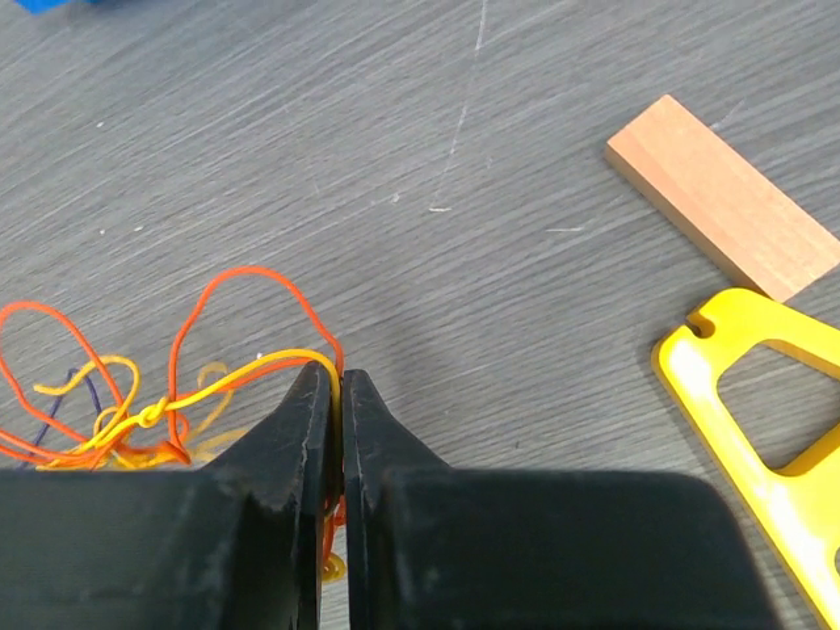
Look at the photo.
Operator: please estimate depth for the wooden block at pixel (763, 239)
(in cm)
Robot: 18 cm.
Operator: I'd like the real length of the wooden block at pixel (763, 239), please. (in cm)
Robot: 7 cm.
